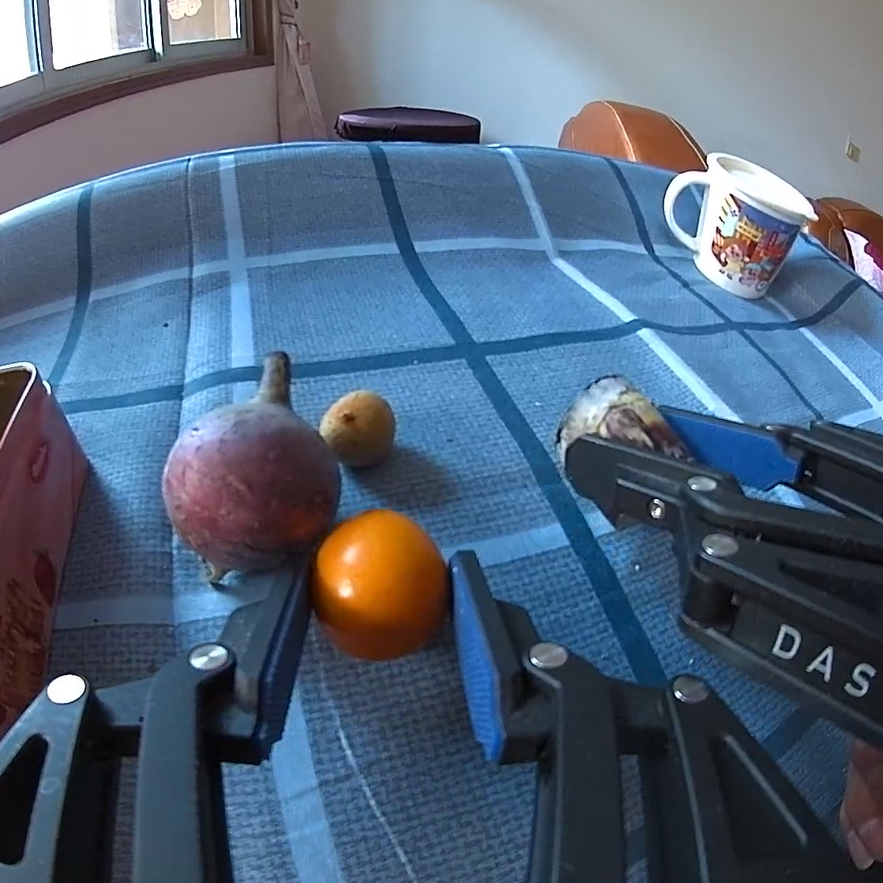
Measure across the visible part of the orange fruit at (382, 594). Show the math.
True size ~ 3.6 cm
Opposite edges: (348, 518), (409, 654)
Size in the image = sqrt((409 - 348)**2 + (654 - 518)**2) = 149 px
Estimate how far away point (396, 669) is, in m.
0.121
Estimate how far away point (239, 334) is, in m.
0.223
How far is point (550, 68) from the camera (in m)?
1.611
